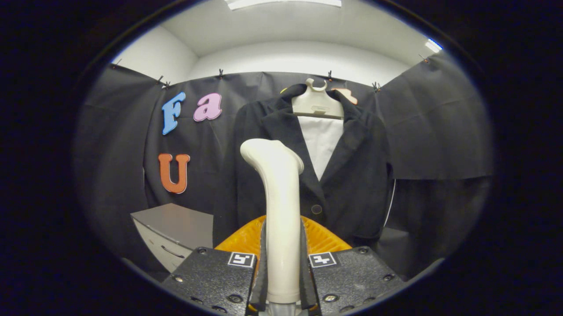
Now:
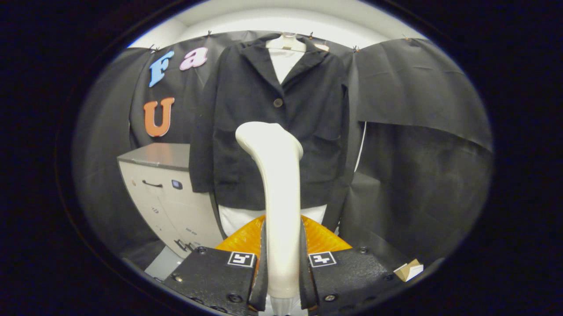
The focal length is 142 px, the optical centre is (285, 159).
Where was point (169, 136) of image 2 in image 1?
[188, 197]
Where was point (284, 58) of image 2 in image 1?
[319, 134]
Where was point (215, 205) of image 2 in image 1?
hidden
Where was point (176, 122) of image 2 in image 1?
[194, 183]
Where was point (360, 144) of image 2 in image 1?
[391, 200]
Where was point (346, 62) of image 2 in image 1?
[370, 107]
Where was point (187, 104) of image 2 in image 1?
[204, 165]
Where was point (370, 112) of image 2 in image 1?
[401, 169]
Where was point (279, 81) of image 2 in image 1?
[320, 173]
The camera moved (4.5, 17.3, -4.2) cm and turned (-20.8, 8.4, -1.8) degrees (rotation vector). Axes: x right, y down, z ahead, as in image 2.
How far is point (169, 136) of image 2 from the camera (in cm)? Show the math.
In image 1: (188, 197)
Lens distortion: too large to triangulate
Depth ~ 67.2 cm
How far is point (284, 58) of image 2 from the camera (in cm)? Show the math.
In image 1: (319, 134)
Lens distortion: too large to triangulate
Depth ~ 31.7 cm
